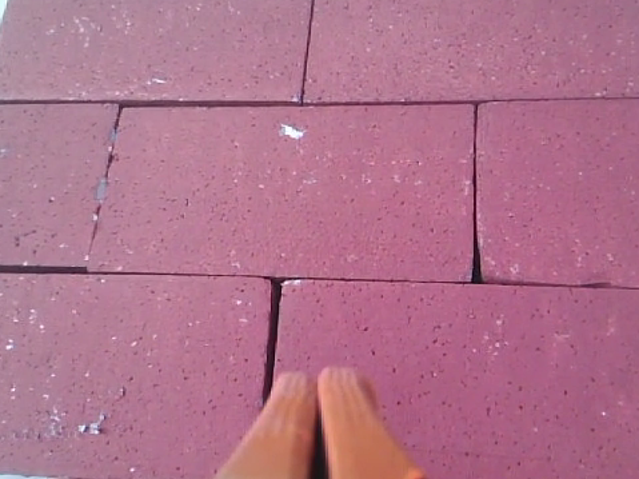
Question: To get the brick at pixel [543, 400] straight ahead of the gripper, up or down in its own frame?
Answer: down

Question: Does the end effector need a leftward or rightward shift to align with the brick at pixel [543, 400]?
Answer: right

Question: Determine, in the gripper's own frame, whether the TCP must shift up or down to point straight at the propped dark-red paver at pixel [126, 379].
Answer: down

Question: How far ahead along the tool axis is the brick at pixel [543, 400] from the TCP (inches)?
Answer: 7.7 in

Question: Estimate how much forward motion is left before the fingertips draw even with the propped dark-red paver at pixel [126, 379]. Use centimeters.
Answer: 23.7 cm

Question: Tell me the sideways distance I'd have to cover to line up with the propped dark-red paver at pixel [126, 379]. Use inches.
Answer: left: 4.5 in

